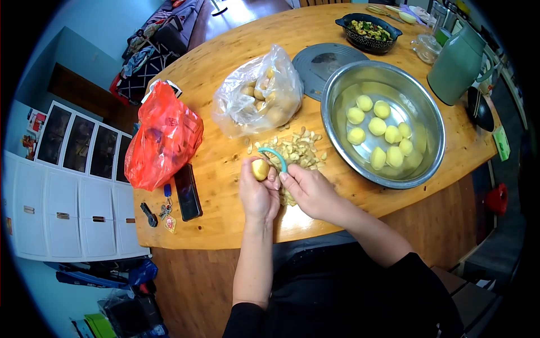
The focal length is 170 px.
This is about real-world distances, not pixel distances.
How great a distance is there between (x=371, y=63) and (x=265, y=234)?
1.512 ft

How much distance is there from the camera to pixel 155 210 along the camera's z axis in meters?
0.54

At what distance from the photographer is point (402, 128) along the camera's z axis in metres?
0.32

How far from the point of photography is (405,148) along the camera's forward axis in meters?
0.31

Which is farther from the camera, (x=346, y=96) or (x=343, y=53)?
(x=343, y=53)

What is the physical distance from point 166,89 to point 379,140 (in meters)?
0.60

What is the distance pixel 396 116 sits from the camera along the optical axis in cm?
33.1

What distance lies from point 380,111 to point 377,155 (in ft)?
0.37

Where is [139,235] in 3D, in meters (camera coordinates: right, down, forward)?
(-0.545, 0.256, 0.552)

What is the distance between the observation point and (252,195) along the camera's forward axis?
32.0 centimetres

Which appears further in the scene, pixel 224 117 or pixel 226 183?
pixel 226 183

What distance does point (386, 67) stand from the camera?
281 millimetres

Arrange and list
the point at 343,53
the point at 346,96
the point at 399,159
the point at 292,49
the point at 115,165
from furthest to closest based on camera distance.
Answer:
the point at 115,165, the point at 292,49, the point at 343,53, the point at 346,96, the point at 399,159

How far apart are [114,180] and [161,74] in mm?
1321

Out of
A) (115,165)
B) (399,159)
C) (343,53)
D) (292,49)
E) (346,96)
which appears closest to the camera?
(399,159)

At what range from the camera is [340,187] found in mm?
380

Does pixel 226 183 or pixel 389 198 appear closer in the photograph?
pixel 389 198

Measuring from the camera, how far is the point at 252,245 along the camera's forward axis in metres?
0.34

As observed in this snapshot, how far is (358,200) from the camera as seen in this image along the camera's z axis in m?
0.36

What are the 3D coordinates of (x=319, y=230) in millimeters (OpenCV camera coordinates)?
(119, 130, 375)

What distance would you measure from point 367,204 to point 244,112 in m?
0.38

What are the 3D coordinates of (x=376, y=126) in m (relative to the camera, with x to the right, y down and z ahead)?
(0.250, -0.112, 0.332)

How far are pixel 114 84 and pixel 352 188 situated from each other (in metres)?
3.30
